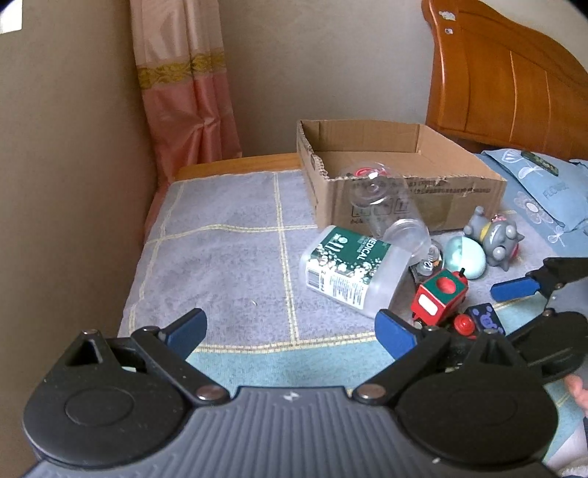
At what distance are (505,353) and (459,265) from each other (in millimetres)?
201

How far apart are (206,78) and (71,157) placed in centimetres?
36.5

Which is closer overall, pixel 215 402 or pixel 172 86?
pixel 215 402

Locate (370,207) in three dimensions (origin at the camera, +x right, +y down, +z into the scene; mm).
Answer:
(80, -40, 265)

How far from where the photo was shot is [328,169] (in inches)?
16.11

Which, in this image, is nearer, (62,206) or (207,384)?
(207,384)

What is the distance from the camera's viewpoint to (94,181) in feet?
1.388

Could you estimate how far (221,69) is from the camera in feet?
2.034

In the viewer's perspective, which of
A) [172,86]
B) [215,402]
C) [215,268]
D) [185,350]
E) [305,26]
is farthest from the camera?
[305,26]

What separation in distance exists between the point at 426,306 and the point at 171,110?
2.198 ft

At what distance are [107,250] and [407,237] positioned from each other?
1.774 ft

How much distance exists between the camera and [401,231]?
0.262 meters

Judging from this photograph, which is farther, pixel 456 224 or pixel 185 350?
pixel 456 224

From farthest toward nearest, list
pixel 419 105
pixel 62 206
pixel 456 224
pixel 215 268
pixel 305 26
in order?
pixel 419 105 → pixel 305 26 → pixel 62 206 → pixel 456 224 → pixel 215 268

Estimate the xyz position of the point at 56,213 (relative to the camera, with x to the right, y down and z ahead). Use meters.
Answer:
(-0.382, -0.055, 0.323)

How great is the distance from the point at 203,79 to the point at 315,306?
588 mm

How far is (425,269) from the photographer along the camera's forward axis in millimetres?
249

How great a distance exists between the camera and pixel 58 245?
328 millimetres

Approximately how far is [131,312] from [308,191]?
0.255 meters

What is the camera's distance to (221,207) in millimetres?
342

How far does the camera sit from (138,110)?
55.3 cm

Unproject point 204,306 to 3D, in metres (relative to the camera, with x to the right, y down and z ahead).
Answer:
(-0.075, 0.051, 0.227)

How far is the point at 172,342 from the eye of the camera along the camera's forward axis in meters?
0.098
